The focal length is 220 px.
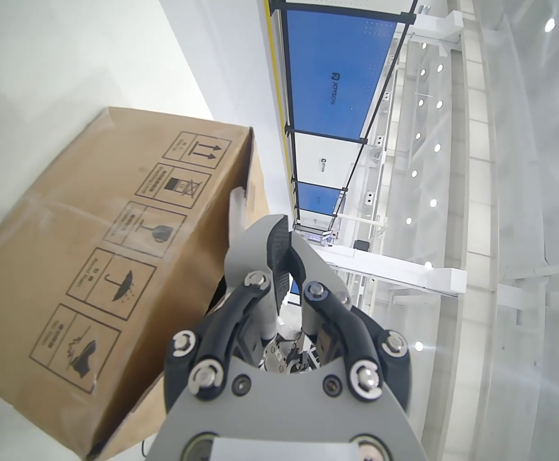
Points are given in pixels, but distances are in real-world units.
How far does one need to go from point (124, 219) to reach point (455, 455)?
971.3 cm

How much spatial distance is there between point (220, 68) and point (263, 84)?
80.2 cm

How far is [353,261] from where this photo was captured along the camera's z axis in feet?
25.77

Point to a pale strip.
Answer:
(238, 209)

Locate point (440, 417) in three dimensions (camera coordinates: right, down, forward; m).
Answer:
(5.049, 5.951, 6.046)

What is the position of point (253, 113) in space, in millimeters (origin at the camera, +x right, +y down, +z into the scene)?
(-235, -1072, 1984)

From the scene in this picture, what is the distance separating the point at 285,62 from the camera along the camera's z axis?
7.323 feet

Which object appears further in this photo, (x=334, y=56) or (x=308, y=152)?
(x=308, y=152)

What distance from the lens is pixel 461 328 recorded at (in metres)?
6.35

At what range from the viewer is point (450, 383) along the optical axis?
240.78 inches

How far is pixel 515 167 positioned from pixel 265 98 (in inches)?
372.96

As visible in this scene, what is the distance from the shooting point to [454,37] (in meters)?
7.61

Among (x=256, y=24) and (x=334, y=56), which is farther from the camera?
(x=334, y=56)

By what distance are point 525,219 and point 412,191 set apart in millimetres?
4151

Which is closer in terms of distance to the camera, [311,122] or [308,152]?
[311,122]

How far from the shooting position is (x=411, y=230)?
30.155 feet

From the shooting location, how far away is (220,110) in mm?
1456

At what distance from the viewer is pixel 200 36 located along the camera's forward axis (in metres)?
1.10
